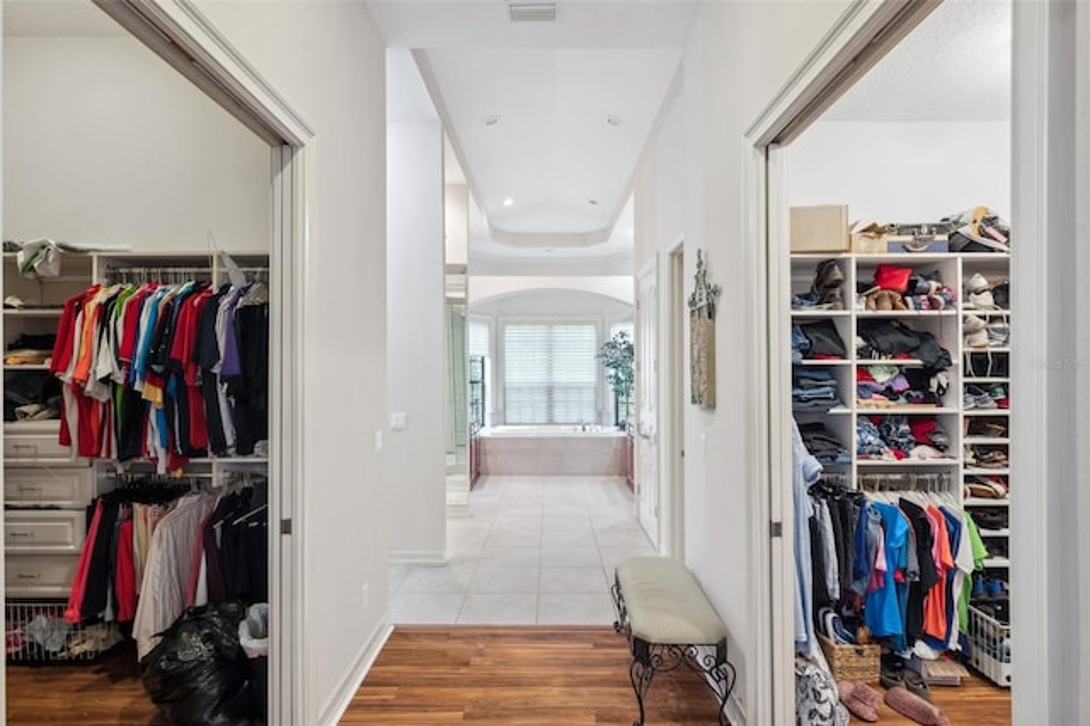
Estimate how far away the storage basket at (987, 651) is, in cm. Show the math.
Opposite edges: (985, 604), (987, 679)
Real size: about 35.8 cm
Apparent size = sqrt((987 - 985)^2 + (679 - 604)^2) = 75 px
Focal length: about 540 px
Distance = focal length * real size / apparent size = 540 * 35.8 / 75 = 257.8 cm
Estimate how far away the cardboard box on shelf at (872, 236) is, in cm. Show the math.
Opposite edges: (850, 238), (889, 238)
Real size: about 20.2 cm
Apparent size = 889 - 850 = 39 px
Distance = focal length * real size / apparent size = 540 * 20.2 / 39 = 279.7 cm
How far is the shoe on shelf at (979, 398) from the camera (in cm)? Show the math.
Opposite edges: (963, 402), (997, 402)
Real size: about 17.7 cm
Apparent size = 997 - 963 = 34 px
Distance = focal length * real size / apparent size = 540 * 17.7 / 34 = 281.1 cm
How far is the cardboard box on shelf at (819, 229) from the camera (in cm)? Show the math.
Opposite edges: (789, 228), (850, 228)
Real size: about 31.3 cm
Apparent size = 850 - 789 = 61 px
Distance = focal length * real size / apparent size = 540 * 31.3 / 61 = 277.1 cm
